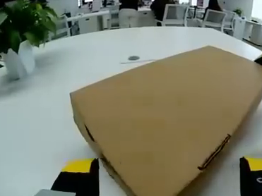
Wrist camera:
closest to lens, pixel (67, 23) or the shoe box near (165, 113): The shoe box near (165, 113)
distance camera to pixel (176, 84): 15.6 centimeters
farther of pixel (135, 117) and pixel (50, 39): Pixel (50, 39)
nearest to cam (pixel (66, 92)|pixel (167, 142)): Pixel (167, 142)
estimated depth of pixel (203, 143): 9.2 centimeters
pixel (167, 142) to the shoe box near (165, 113) straight line: 3.0 centimeters
